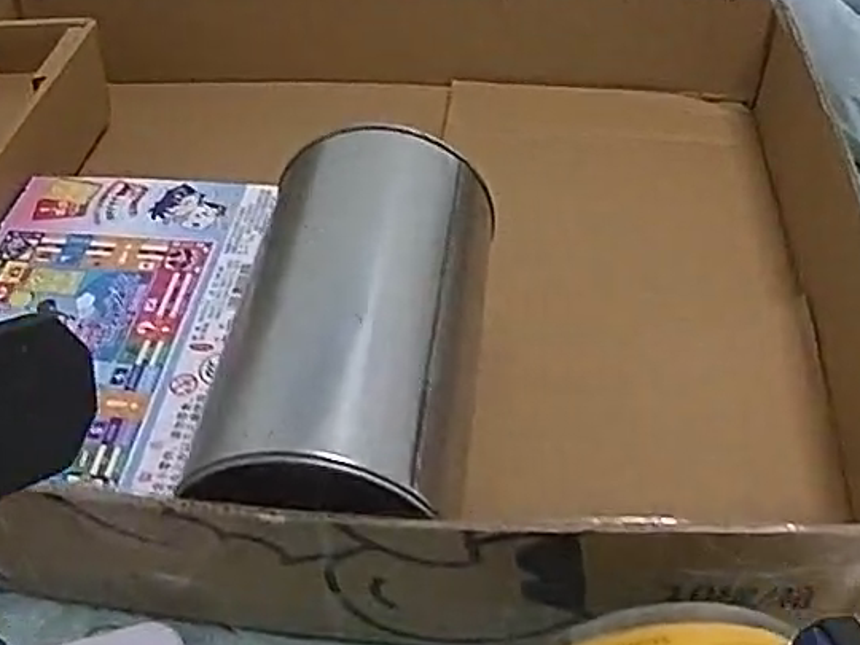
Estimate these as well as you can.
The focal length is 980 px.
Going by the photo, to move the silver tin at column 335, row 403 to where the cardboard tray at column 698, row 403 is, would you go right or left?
right
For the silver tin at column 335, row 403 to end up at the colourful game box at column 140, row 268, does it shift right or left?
left
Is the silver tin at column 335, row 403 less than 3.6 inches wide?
yes
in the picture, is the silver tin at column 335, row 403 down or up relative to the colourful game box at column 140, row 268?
down
